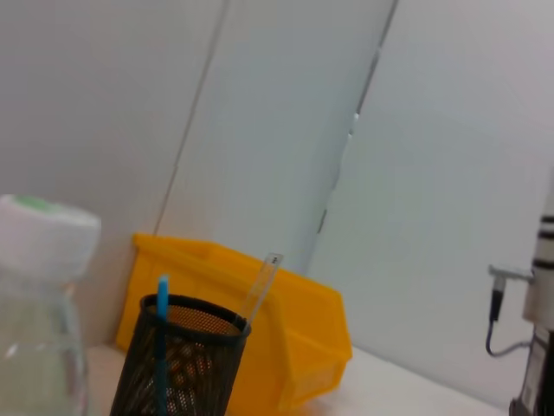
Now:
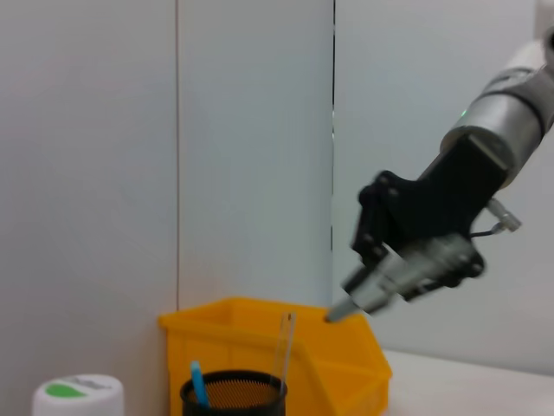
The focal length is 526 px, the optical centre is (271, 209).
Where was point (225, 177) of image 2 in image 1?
[241, 118]
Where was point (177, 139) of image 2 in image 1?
[206, 60]
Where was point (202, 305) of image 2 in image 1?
[180, 238]
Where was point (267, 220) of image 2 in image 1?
[267, 178]
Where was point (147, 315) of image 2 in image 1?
[124, 227]
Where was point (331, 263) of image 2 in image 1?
[316, 244]
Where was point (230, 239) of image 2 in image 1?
[227, 183]
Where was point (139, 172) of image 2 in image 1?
[158, 78]
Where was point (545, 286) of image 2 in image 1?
[521, 324]
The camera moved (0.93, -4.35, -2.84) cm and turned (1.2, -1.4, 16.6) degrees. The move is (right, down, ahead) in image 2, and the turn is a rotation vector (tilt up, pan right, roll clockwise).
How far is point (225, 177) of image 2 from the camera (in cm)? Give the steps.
Match in image 1: (241, 118)
Lens distortion: small
Without the rotation = (241, 118) rotated by (-1.2, 1.4, -16.6) degrees = (231, 140)
Disparity in y = 140 - 177 = -37 px
Pixels from centre = 140 - 209 = -69 px
Depth = (focal length × move down - pixels from centre × move ahead) / disparity = (526 × (-4.35) - (-69) × (-2.84)) / (-37) = (-2288.1 - 195.96) / (-37) = -2484.06 / (-37) = 67.1 cm
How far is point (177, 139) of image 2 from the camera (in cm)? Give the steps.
Match in image 1: (206, 60)
Lens distortion: small
Without the rotation = (206, 60) rotated by (-1.2, 1.4, -16.6) degrees = (181, 95)
Disparity in y = 95 - 139 = -44 px
Pixels from centre = 95 - 209 = -114 px
Depth = (focal length × move down - pixels from centre × move ahead) / disparity = (526 × (-4.35) - (-114) × (-2.84)) / (-44) = (-2288.1 - 323.76) / (-44) = -2611.86 / (-44) = 59.4 cm
